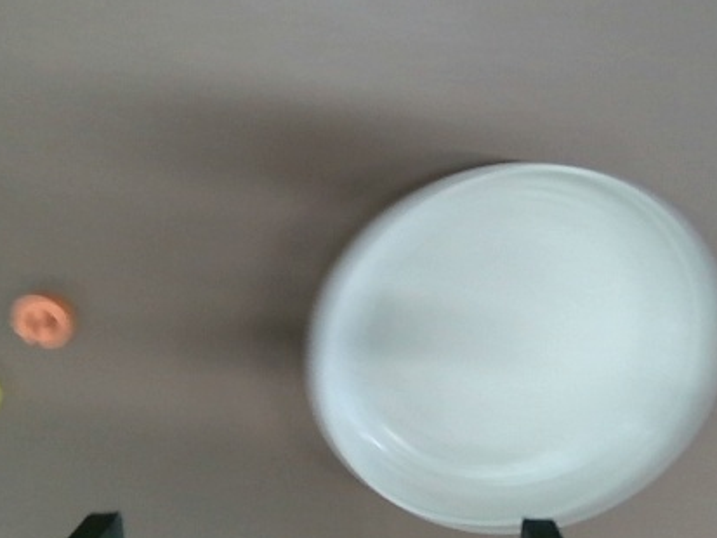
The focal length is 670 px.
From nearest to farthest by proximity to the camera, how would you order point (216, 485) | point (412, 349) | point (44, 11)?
point (44, 11), point (412, 349), point (216, 485)

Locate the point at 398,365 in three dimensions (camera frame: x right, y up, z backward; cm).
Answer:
(2.1, -4.9, -34.3)

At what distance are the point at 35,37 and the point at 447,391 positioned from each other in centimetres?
25.5

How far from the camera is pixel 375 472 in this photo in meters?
0.34

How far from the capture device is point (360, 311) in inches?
12.79

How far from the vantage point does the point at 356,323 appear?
32.7 cm

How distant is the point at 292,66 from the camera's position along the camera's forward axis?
0.994 ft

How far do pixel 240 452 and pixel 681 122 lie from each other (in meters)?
0.28

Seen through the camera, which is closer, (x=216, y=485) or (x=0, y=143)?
(x=0, y=143)

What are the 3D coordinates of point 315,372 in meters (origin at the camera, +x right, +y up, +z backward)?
(-0.022, -0.054, -0.350)

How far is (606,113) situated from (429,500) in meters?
0.22

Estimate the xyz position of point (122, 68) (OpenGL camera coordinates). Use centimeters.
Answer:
(-10.5, 8.9, -30.1)

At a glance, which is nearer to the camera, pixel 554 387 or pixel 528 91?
pixel 528 91

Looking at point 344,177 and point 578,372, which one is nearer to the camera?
point 344,177

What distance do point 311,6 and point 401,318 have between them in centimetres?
15.1

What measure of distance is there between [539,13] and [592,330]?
0.16 meters

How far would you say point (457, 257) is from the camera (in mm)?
327

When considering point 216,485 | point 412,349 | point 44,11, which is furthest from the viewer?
point 216,485

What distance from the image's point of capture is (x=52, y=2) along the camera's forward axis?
0.959 ft

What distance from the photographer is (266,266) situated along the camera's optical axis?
33.1 cm

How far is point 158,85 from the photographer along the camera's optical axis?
304mm

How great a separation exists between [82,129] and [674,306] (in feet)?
0.98

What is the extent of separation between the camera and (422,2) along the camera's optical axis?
0.30 metres
